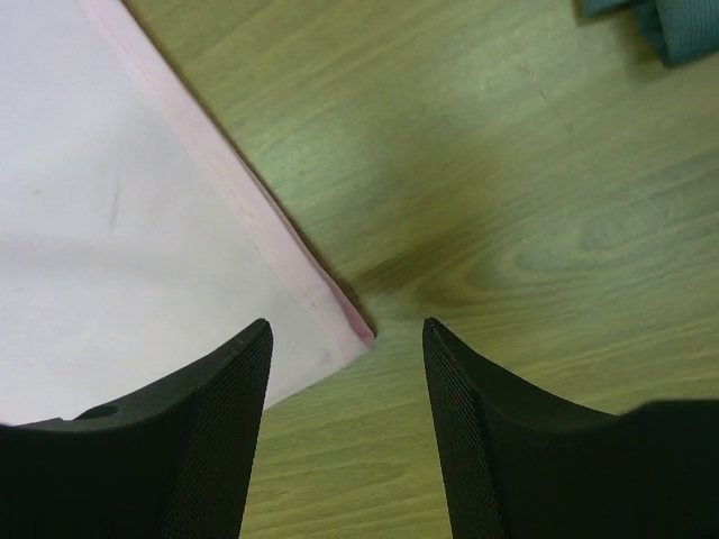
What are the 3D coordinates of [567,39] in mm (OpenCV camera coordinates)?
(69, -78, 146)

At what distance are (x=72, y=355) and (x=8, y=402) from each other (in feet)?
0.203

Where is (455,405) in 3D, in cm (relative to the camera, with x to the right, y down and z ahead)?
(2.1, 3.0, 10.0)

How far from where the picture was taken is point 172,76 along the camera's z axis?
0.177 metres

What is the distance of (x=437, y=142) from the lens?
0.164 meters

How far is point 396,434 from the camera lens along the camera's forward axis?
202 mm

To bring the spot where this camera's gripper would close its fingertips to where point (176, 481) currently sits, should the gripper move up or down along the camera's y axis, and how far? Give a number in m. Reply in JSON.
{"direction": "down", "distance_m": 0.017}

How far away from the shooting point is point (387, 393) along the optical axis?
0.646ft

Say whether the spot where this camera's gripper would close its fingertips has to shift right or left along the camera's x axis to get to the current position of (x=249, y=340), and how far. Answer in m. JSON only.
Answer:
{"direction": "left", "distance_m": 0.026}

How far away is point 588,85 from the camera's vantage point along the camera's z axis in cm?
14.9

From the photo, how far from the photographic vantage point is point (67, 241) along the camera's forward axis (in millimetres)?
210

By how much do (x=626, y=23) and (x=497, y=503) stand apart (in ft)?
0.500

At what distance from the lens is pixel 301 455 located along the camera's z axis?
21.6cm

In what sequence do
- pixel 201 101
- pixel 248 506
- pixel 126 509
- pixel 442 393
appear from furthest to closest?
pixel 248 506, pixel 201 101, pixel 442 393, pixel 126 509

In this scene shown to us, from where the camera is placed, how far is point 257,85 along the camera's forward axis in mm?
172

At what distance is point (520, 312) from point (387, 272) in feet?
0.182

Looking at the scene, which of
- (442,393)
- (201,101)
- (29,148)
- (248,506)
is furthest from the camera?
(248,506)

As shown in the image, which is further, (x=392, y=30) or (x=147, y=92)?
(x=147, y=92)

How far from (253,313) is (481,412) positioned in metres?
0.140

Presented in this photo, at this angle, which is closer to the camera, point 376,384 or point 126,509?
point 126,509

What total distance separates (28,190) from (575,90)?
0.239m

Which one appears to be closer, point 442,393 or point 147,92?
point 442,393

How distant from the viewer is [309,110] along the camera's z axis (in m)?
0.171

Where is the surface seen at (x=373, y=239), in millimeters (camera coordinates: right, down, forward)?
(4, -13, 179)

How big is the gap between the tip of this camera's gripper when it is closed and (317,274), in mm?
43

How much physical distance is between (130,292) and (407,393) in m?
0.139

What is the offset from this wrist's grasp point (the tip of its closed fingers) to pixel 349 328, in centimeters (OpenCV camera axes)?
(0.1, 0.4, 3.8)
